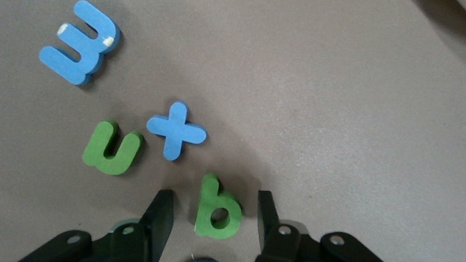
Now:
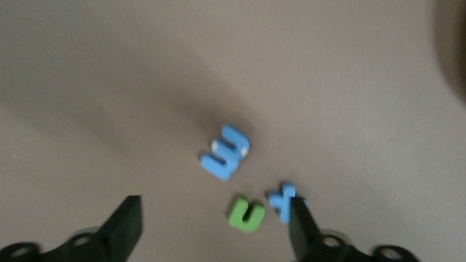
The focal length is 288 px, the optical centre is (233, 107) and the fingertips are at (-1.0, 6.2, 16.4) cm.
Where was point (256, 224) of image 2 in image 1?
[125, 161]
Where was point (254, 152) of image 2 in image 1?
[127, 48]
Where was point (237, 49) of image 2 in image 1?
out of view
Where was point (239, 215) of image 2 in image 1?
[99, 146]
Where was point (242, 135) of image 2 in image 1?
[106, 15]
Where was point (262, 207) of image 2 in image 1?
[136, 135]
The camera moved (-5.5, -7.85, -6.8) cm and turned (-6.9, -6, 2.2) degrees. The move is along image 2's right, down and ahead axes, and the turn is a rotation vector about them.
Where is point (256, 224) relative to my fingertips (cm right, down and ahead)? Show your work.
Same point in image 1: (125, 161)
Lens distortion: small
With the camera's turn undone = (125, 161) rotated by (6.9, 6, -2.2) degrees = (161, 128)
Shift in y = 128 − 224 = -96 px
Pixels from centre = 128 − 107 = 21 px
Depth = (focal length × move down − pixels from centre × move ahead) ÷ shift = (288 × (-7.85) − 21 × (-6.8)) ÷ (-96) = (-2260.8 − (-142.8)) ÷ (-96) = -2118 ÷ (-96) = 22.1 cm
Right of the camera = (x − centre x) × depth ÷ focal length = (256 − 233) × 22.1 ÷ 288 = 1.8 cm
Down from the camera = (y − centre y) × depth ÷ focal length = (224 − 107) × 22.1 ÷ 288 = 9.0 cm
Offset = (right, down, depth) − fingertips = (1.8, 9.0, 22.1) − (-1.0, 6.2, 16.4) = (2.8, 2.8, 5.7) cm
Would closing now pinch that exact spot? no
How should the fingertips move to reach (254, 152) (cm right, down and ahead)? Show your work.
Same point in image 1: (127, 48)
Lens distortion: small
With the camera's turn undone = (127, 48) rotated by (6.9, 6, -2.2) degrees = (155, 17)
Shift in y = 17 − 152 = -135 px
Pixels from centre = 17 − 107 = -90 px
Depth = (focal length × move down − pixels from centre × move ahead) ÷ shift = (288 × (-7.85) − (-90) × (-6.8)) ÷ (-135) = (-2260.8 − 612) ÷ (-135) = -2872.8 ÷ (-135) = 21.3 cm
Right of the camera = (x − centre x) × depth ÷ focal length = (254 − 233) × 21.3 ÷ 288 = 1.6 cm
Down from the camera = (y − centre y) × depth ÷ focal length = (152 − 107) × 21.3 ÷ 288 = 3.3 cm
Offset = (right, down, depth) − fingertips = (1.6, 3.3, 21.3) − (-1.0, 6.2, 16.4) = (2.6, -2.9, 4.9) cm
Would closing now pinch that exact spot? no
